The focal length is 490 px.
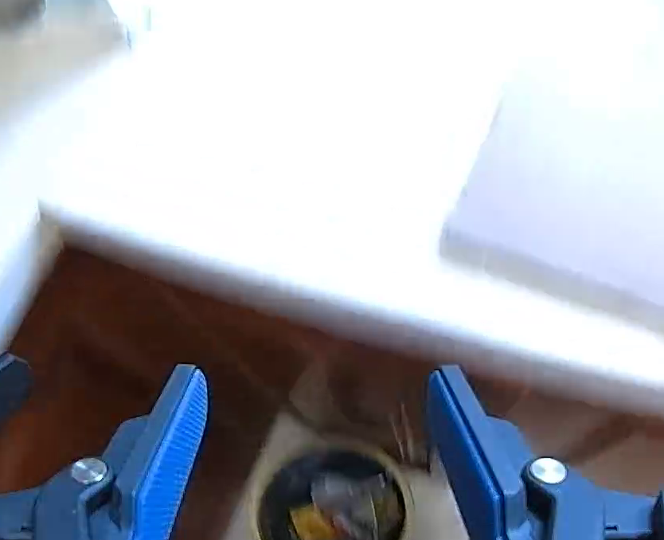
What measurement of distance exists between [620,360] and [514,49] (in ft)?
0.70

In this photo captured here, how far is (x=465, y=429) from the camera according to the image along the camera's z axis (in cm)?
9.4

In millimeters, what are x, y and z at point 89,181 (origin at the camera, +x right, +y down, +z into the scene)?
(-170, -61, 310)

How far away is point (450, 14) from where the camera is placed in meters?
0.32

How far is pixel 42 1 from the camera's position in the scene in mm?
380

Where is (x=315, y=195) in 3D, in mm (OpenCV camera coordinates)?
(-9, -40, 259)

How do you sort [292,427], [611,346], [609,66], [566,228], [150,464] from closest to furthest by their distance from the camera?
[150,464]
[611,346]
[566,228]
[609,66]
[292,427]

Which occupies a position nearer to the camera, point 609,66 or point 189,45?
point 609,66

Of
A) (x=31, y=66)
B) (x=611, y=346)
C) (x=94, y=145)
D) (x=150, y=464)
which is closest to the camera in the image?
(x=150, y=464)

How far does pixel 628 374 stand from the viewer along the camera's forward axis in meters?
0.18

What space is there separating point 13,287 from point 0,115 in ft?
0.78

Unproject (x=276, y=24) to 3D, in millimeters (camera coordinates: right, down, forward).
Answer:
(-43, -196, 354)

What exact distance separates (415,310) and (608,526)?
153 millimetres

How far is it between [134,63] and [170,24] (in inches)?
2.27

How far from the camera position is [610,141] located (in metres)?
0.23

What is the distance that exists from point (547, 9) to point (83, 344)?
1.551ft

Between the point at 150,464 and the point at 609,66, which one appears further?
the point at 609,66

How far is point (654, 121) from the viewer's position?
228 mm

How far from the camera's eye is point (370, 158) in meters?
0.26

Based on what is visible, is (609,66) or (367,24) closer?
(609,66)

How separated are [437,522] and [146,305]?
2.161 ft

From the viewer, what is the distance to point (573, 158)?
0.748ft

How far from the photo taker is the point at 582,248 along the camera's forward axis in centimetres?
20.4
